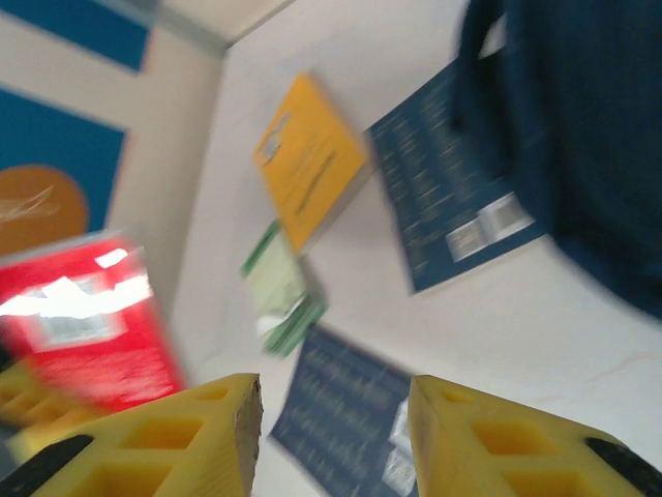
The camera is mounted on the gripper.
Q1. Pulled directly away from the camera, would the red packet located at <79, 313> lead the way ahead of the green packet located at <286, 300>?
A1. no

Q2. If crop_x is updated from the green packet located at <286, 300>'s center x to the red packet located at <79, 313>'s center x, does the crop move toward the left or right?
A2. left

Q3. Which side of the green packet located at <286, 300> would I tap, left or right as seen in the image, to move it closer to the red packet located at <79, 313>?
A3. right

